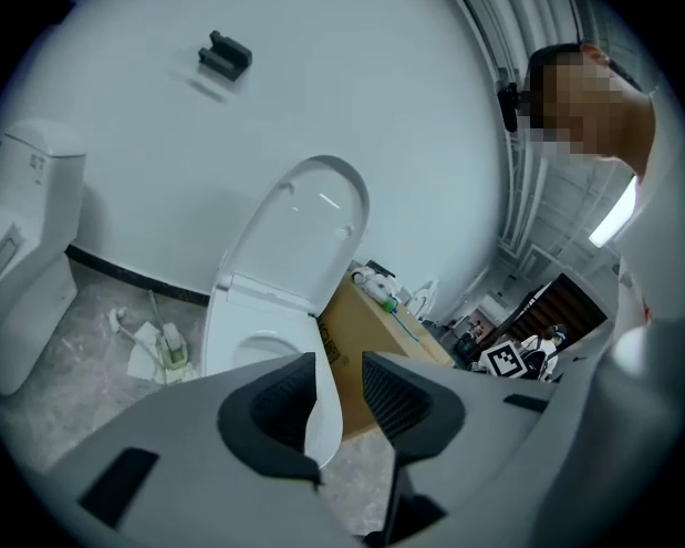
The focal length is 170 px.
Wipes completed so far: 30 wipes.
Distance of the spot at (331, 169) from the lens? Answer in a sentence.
Looking through the camera, the spot at (331, 169) is about 48.0 cm away.
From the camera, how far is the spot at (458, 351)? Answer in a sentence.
The camera is separated from the spot at (458, 351) by 299.6 cm.
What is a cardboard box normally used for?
Storing or shipping things.
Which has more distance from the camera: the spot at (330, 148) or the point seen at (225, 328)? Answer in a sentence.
Measured from the camera, the farther of the point seen at (225, 328) and the spot at (330, 148) is the spot at (330, 148).
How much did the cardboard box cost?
I can't tell what the box cost just from looking at it.
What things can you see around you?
I can see a toilet with its lid up, part of another white fixture, a cardboard box with items on top, a black wall bracket, a person and my gripper jaws.
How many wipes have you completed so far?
30 wipes.
